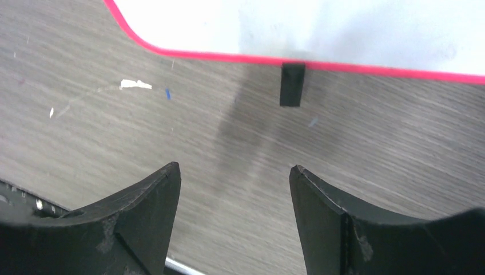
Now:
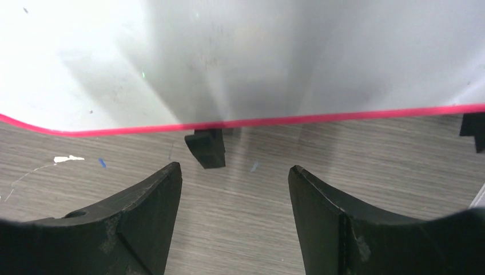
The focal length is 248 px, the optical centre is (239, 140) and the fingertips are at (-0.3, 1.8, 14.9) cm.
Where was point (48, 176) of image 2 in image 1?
[109, 99]
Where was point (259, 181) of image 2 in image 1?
[312, 137]
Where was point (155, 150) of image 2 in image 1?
[223, 90]
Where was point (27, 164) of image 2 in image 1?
[92, 83]
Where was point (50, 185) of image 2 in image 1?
[107, 109]
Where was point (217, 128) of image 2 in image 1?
[301, 67]
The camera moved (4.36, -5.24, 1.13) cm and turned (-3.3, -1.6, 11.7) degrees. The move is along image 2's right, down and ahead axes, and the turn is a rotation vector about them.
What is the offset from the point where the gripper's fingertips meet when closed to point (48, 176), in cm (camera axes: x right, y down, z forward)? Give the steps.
Match in image 1: (109, 99)
Lens distortion: small
Corrected for the turn = (109, 99) rotated by (3.3, 1.6, -11.7) degrees = (110, 111)
Shift in y = 111 - 176 = -65 px
Pixels from centre = 111 - 140 = -29 px
Depth = (focal length * move down - pixels from centre * move ahead) / shift = (248 * (-5.24) - (-29) * 1.13) / (-65) = (-1299.52 - (-32.77)) / (-65) = -1266.75 / (-65) = 19.5 cm
Right of the camera ~ -15.2 cm
Down from the camera ~ 2.8 cm
From the fingertips = (right, down, depth) - fingertips = (-15.2, 2.8, 19.5) - (-0.3, 1.8, 14.9) = (-14.9, 1.0, 4.6) cm
Between the fingers? no
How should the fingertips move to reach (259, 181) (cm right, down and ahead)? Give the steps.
Match in image 1: (312, 137)
Lens distortion: small
Corrected for the turn = (312, 137) rotated by (3.3, 1.6, -11.7) degrees = (316, 107)
Shift in y = 107 - 181 = -74 px
Pixels from centre = 107 - 140 = -33 px
Depth = (focal length * move down - pixels from centre * move ahead) / shift = (248 * (-5.24) - (-33) * 1.13) / (-74) = (-1299.52 - (-37.29)) / (-74) = -1262.23 / (-74) = 17.1 cm
Right of the camera = (x - centre x) * depth / focal length = (259 - 239) * 17.1 / 248 = 1.4 cm
Down from the camera = (y - centre y) * depth / focal length = (181 - 140) * 17.1 / 248 = 2.8 cm
From the fingertips = (right, down, depth) - fingertips = (1.4, 2.8, 17.1) - (-0.3, 1.8, 14.9) = (1.7, 1.0, 2.2) cm
Between the fingers? no
